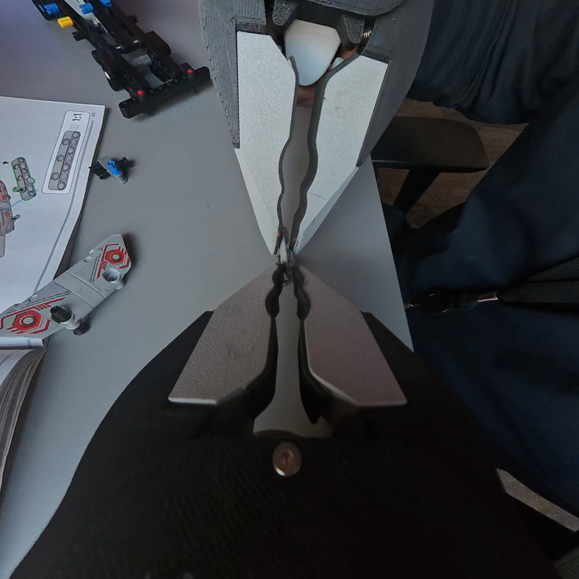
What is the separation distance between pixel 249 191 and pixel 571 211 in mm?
234

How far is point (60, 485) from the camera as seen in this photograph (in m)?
0.122

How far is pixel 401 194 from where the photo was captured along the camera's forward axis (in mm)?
503

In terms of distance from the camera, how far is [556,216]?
0.612 ft

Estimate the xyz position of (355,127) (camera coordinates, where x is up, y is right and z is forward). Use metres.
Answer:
(0.077, 0.032, 0.116)

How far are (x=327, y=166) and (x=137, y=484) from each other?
0.136 m

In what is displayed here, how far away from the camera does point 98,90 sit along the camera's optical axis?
20.9 centimetres

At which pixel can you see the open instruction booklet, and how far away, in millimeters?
(31, 188), 169 millimeters

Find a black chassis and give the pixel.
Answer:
(131,56)

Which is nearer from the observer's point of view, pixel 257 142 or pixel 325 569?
pixel 325 569

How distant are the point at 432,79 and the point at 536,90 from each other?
10.1 cm

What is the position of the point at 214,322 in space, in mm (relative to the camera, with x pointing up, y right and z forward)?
(-12, -28, 91)

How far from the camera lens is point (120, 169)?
18.5 centimetres

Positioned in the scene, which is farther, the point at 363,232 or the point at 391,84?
the point at 363,232

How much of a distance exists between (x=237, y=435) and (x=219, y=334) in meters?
0.034

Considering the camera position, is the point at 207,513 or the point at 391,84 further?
the point at 391,84

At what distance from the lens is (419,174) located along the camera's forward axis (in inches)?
16.87

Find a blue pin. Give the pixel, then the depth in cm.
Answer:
[111, 167], 17.3 cm

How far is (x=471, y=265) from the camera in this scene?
238 mm

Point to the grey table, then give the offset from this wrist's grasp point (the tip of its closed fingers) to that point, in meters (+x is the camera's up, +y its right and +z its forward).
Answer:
[188, 219], offset (0.038, -0.076, 0.031)

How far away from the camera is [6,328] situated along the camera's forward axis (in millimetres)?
119
